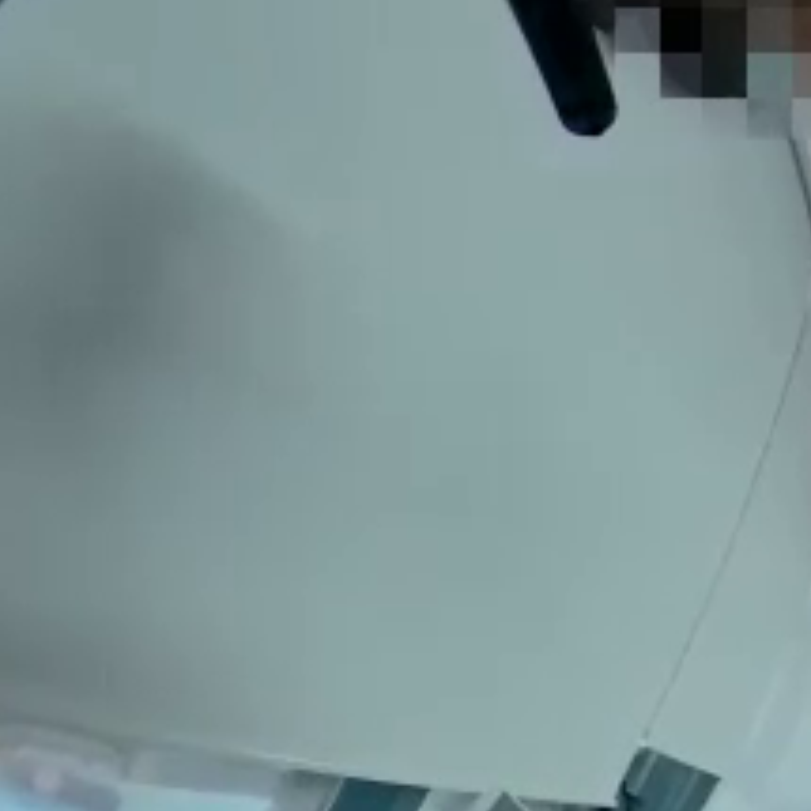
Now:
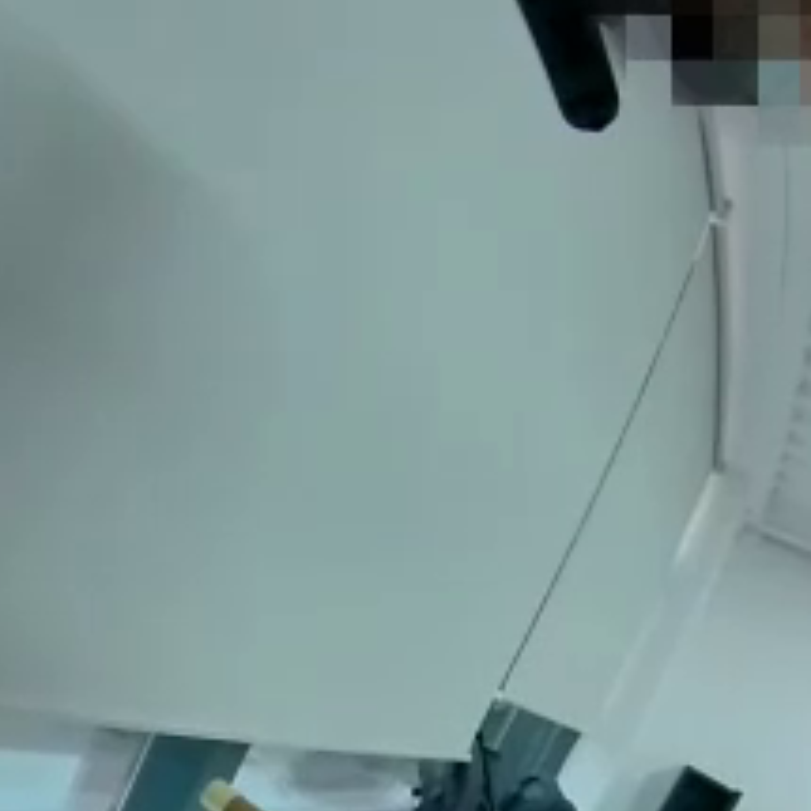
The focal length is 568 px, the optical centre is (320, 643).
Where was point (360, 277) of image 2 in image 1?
[526, 394]
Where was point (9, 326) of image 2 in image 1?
[279, 468]
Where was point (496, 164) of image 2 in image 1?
[628, 270]
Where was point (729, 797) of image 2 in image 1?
out of view
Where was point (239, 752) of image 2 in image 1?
[418, 796]
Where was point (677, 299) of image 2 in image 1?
[794, 347]
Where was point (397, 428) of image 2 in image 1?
[557, 514]
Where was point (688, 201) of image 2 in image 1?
[794, 247]
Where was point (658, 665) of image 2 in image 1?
[795, 706]
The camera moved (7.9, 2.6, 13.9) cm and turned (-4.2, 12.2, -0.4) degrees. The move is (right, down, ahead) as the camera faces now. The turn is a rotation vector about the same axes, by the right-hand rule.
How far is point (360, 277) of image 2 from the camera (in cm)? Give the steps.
Same point in image 1: (526, 394)
Lens distortion: too large to triangulate
Estimated depth ≈ 55.5 cm
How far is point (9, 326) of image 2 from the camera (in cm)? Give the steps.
Same point in image 1: (279, 468)
Lens distortion: too large to triangulate
Estimated depth ≈ 35.2 cm
